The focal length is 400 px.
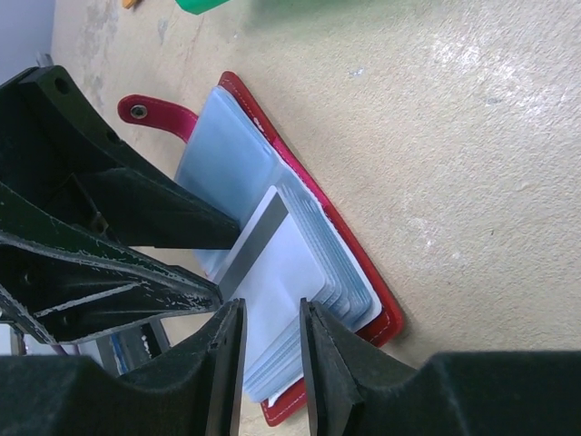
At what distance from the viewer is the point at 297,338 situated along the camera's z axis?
16.4cm

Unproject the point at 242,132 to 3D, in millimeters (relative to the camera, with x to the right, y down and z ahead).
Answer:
(-24, -43, 199)

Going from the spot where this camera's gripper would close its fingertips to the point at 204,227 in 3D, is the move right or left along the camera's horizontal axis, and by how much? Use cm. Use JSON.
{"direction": "left", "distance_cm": 3.8}

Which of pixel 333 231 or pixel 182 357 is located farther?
pixel 333 231

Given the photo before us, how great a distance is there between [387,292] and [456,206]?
4.0 centimetres

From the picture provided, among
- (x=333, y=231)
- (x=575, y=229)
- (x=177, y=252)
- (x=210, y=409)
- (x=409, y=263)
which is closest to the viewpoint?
(x=210, y=409)

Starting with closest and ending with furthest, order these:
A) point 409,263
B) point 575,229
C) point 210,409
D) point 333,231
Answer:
1. point 210,409
2. point 575,229
3. point 409,263
4. point 333,231

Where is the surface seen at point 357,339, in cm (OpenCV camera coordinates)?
(1.7, 3.0, 9.9)

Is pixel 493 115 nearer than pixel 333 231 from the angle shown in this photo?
Yes

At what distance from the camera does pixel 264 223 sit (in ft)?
0.59

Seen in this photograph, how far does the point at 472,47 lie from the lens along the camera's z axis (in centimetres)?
12.2

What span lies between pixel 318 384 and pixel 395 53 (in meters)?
0.11

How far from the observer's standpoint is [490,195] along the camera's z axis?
0.12 m

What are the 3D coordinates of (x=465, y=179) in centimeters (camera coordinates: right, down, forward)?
(5.5, -1.2, 12.6)

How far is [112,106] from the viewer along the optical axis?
1.203ft

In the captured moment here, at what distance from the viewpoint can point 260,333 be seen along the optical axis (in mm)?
181

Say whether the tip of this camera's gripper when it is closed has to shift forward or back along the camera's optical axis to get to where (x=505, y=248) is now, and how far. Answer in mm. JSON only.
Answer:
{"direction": "back", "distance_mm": 30}

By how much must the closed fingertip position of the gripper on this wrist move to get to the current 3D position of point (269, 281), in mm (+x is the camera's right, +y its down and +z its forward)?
(-3, 0, 31)

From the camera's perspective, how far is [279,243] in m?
0.17

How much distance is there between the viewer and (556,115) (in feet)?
0.35

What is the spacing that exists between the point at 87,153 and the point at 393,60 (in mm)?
143

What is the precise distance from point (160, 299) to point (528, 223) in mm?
144

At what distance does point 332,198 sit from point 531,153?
0.07 metres

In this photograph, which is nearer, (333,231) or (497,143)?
(497,143)

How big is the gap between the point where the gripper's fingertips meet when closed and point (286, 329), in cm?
2.9

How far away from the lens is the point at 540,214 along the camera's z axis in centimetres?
11.1

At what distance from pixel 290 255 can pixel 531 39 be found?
110mm
